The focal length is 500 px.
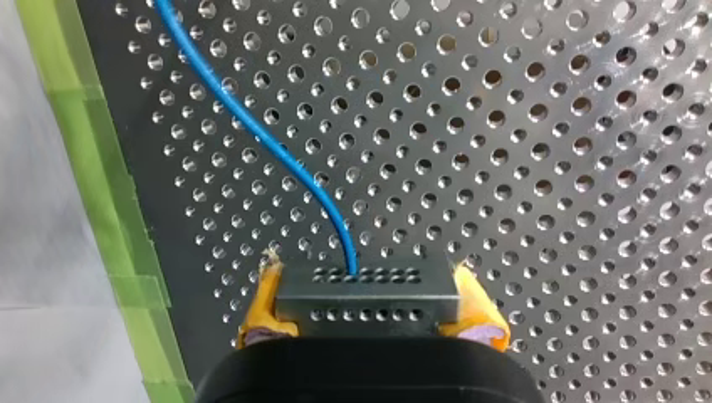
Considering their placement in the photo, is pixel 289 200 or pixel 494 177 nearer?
pixel 494 177

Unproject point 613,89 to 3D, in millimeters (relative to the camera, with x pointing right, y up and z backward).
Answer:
(122, 60, -243)

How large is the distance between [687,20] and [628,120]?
4.8 centimetres

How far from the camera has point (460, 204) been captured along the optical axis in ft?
0.923

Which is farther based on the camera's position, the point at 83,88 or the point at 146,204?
the point at 146,204

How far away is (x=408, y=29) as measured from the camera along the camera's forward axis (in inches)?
9.90

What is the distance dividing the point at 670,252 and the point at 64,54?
1.166 ft

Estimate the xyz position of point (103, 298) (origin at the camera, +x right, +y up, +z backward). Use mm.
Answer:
(-185, -60, -369)

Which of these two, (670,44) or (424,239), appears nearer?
(670,44)

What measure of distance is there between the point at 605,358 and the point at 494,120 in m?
0.159

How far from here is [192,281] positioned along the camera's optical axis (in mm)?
343

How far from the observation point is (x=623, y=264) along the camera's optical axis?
27.6cm

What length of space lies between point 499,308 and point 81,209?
0.279m

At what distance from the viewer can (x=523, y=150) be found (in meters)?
0.263

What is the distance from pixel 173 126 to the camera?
0.983 ft

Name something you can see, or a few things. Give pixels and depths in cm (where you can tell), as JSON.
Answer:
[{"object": "perforated table", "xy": [544, 168], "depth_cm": 26.4}, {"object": "blue cable", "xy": [259, 133]}, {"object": "connector", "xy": [370, 296], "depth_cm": 11.1}]

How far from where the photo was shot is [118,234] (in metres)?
0.340

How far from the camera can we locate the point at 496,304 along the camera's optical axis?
1.000 ft
